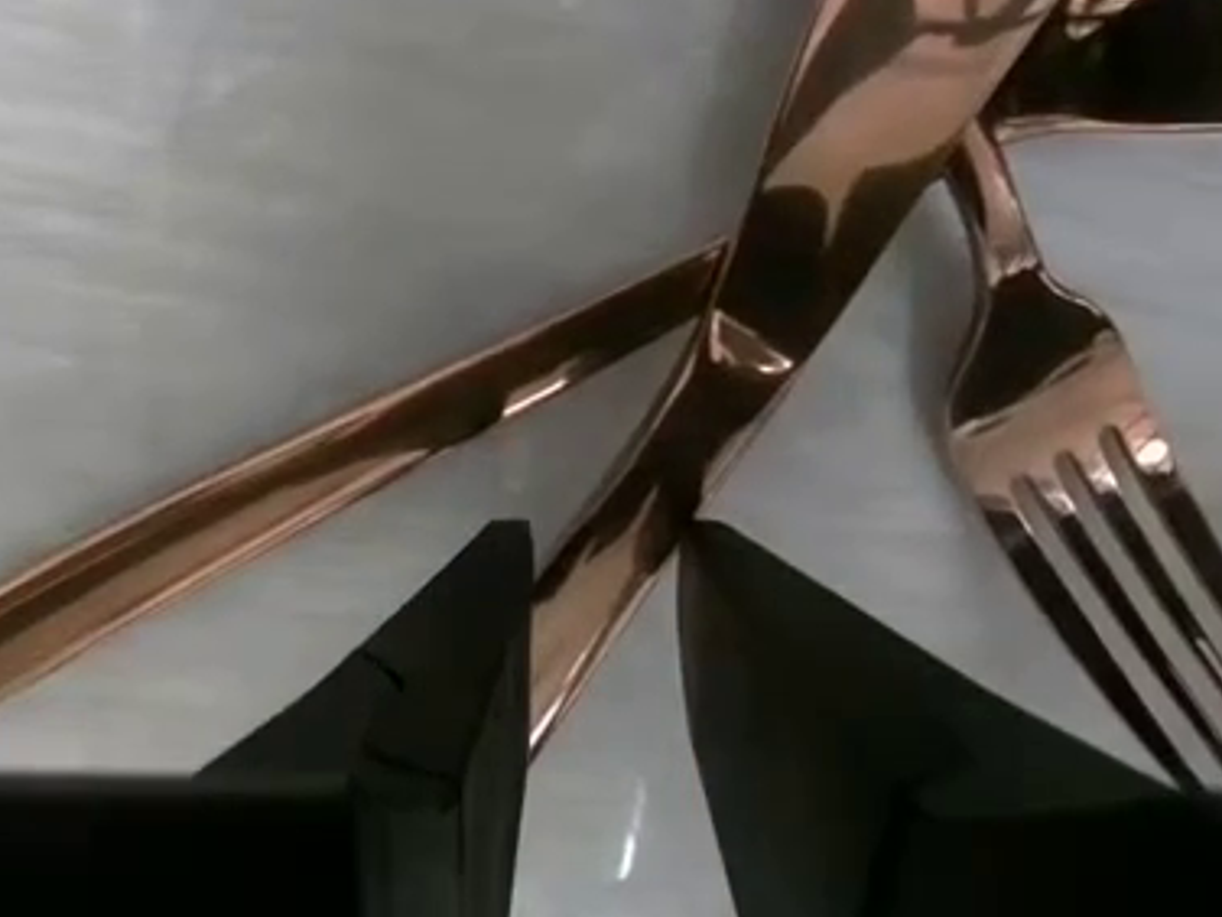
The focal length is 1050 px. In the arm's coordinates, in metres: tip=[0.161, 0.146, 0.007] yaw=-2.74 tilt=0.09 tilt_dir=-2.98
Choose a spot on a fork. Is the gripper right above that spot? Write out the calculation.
Fork: at (1074, 479)
Where the gripper would land: (590, 497)
Gap right in the image ≈ 0.058 m
Gap up in the image ≈ -0.001 m
Image right, in the arm's axes = (cos(yaw), sin(yaw)) = (cos(-2.74), sin(-2.74)) = (-0.920, -0.391)
Image up, in the arm's axes = (-sin(yaw), cos(yaw)) = (0.391, -0.920)
Move = gap right × image right + gap up × image up = 0.058 × (-0.920, -0.391) + (-0.001) × (0.391, -0.920) = (-0.054, -0.022) m
New position = tip + move = (0.161, 0.146) + (-0.054, -0.022) = (0.107, 0.124) m
Distance to move = √((-0.054)² + (-0.022)²) = 0.058 m
Lined up (within 0.02 m)? 0.058 ≥ 0.02, so no
